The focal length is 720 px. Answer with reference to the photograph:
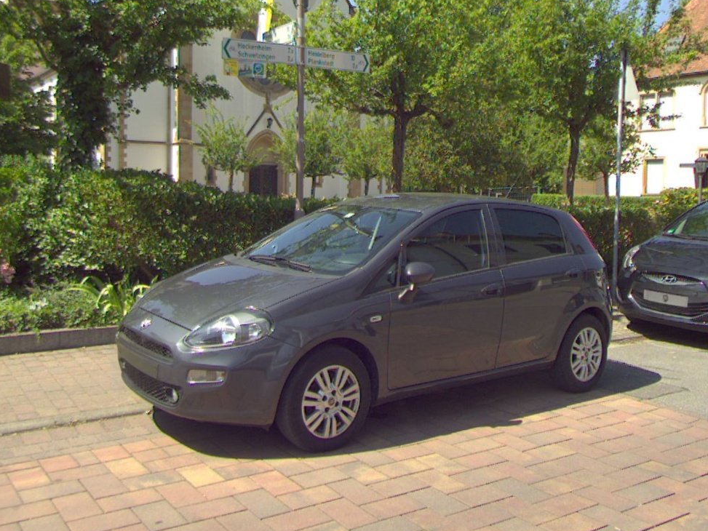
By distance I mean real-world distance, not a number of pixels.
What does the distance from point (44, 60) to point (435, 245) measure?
4.55 m

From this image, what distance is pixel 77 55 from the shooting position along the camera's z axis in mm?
6983

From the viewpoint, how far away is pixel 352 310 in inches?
168

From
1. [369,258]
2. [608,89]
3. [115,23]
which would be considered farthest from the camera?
[608,89]

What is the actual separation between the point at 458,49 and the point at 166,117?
31.9 metres

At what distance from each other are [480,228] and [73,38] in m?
4.62

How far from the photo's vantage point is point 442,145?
20437 millimetres

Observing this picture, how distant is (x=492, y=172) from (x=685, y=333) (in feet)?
43.3

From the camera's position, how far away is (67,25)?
23.2 ft

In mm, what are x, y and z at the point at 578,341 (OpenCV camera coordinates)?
(1747, 564, 5722)

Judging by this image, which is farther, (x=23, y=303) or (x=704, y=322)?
(x=704, y=322)

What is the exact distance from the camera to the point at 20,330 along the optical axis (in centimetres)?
600

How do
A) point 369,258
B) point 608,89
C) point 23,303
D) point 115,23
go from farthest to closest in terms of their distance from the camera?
point 608,89 > point 23,303 > point 115,23 > point 369,258

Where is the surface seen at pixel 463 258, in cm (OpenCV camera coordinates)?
(81, -5, 533)

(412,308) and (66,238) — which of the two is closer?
(412,308)

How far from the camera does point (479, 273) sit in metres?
5.05

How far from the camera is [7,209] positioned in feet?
24.0

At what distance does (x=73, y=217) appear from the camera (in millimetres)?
6973

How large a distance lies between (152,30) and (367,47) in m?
2.48

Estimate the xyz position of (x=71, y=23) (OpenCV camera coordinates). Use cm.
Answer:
(-291, -239, 716)

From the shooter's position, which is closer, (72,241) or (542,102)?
(72,241)

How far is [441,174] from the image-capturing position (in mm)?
20529

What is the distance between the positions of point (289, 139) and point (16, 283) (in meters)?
26.2
